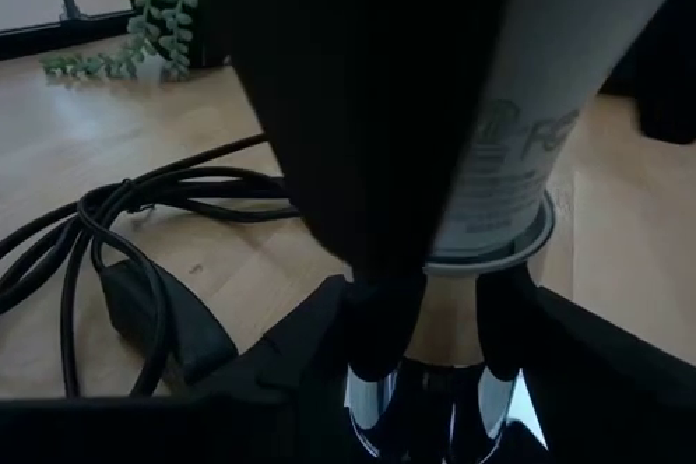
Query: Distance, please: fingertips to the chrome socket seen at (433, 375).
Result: 2.2 cm
